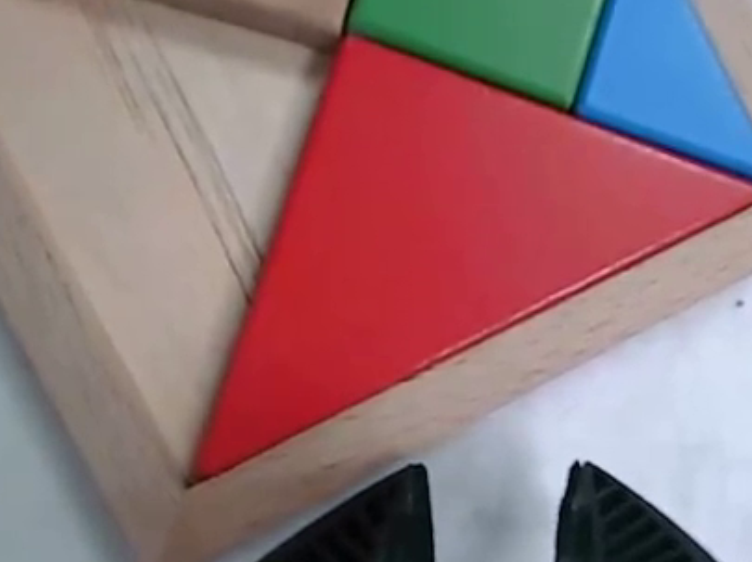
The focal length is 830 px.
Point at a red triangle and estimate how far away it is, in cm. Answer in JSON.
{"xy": [453, 206], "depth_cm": 11.9}
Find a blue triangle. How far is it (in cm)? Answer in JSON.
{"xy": [656, 86], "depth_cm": 12.2}
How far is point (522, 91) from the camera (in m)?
0.119
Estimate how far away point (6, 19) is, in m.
0.119
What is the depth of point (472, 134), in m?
0.119
